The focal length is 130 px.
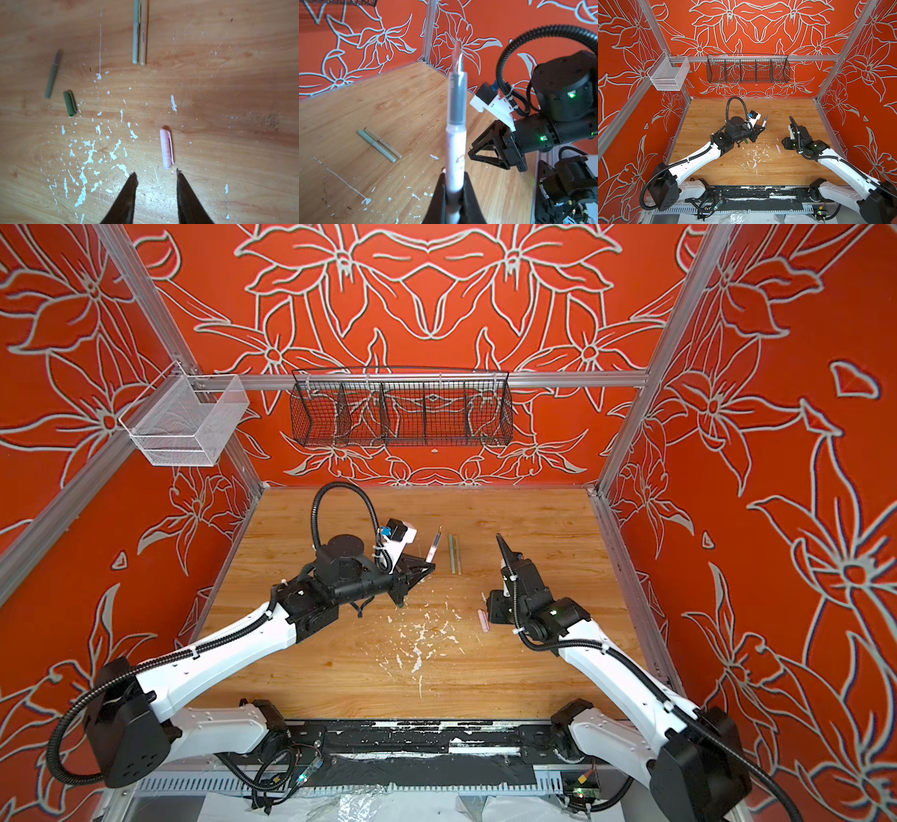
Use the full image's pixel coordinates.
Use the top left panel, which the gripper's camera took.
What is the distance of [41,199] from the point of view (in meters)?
0.293

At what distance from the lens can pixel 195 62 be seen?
0.212m

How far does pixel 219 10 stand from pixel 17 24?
603 mm

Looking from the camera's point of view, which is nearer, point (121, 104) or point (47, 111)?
point (121, 104)

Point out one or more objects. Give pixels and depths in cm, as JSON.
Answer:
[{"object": "dark green pen", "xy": [53, 76], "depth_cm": 32.3}, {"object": "pale pink cap", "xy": [166, 148], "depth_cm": 20.1}, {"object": "light green pen", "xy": [136, 39], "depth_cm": 24.9}]

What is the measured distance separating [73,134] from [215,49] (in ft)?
1.061

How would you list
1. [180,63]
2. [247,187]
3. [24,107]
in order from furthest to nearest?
[24,107] > [180,63] > [247,187]

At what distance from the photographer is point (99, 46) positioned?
0.955 ft

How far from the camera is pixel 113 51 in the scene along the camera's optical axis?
27.5cm

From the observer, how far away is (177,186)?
0.088m

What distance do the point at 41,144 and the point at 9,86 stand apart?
8.86 inches

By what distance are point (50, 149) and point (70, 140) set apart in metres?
0.062

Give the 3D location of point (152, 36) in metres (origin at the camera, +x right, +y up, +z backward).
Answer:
(0.006, 0.142, -0.247)

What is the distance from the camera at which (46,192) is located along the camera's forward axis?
291mm

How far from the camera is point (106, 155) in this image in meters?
0.250

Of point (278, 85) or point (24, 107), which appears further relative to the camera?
point (24, 107)

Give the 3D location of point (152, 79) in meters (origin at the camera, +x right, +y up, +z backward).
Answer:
(0.006, 0.057, -0.235)

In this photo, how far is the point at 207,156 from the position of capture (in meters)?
0.188
